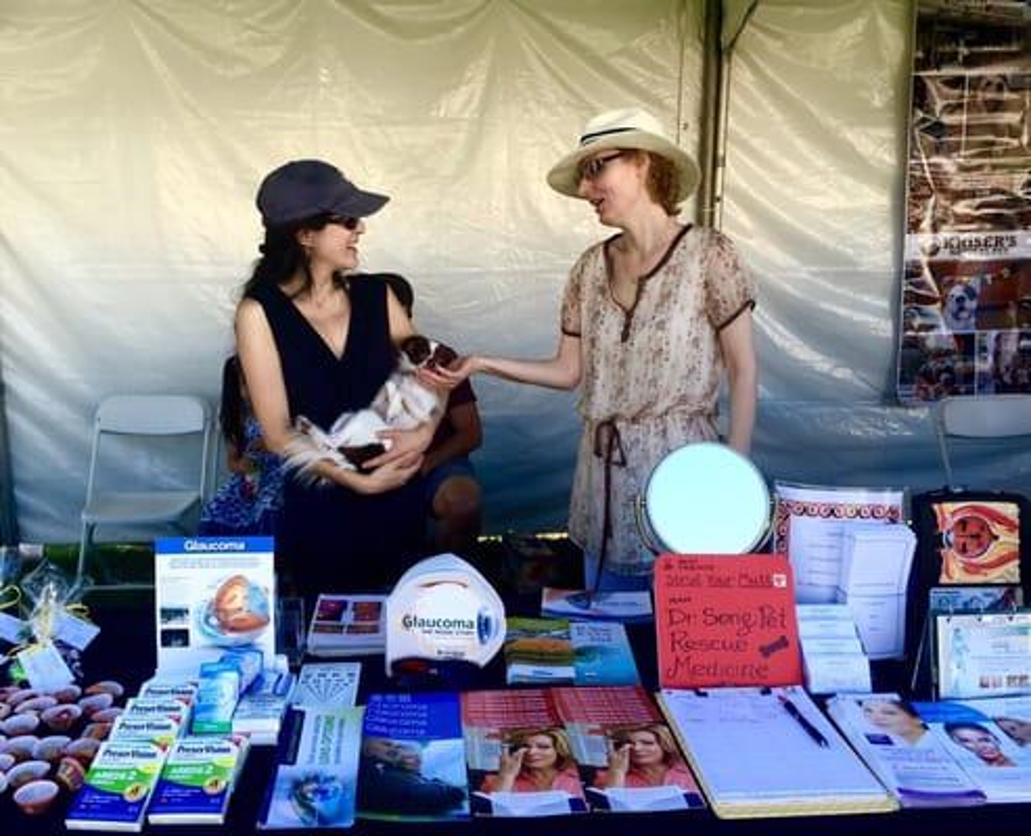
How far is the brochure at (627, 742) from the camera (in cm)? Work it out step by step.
Edge pixels: (552, 690), (703, 807)
True size ≈ 26.0 cm
Size in the image = √((703 − 552)² + (807 − 690)²) = 191 px
Focal length ≈ 970 px
Depth = focal length × true size ÷ size in the image = 970 × 26.0 ÷ 191 = 132.0 cm
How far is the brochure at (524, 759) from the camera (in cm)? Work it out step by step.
Edge pixels: (524, 689), (524, 815)
True size ≈ 16.9 cm
Size in the image = 815 − 689 = 126 px
Depth = focal length × true size ÷ size in the image = 970 × 16.9 ÷ 126 = 130.1 cm
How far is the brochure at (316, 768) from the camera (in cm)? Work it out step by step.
Edge pixels: (310, 709), (310, 830)
True size ≈ 15.7 cm
Size in the image = 830 − 709 = 121 px
Depth = focal length × true size ÷ size in the image = 970 × 15.7 ÷ 121 = 125.9 cm
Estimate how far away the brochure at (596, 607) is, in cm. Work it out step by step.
Edge pixels: (540, 604), (653, 607)
True size ≈ 21.6 cm
Size in the image = √((653 − 540)² + (607 − 604)²) = 113 px
Depth = focal length × true size ÷ size in the image = 970 × 21.6 ÷ 113 = 185.4 cm
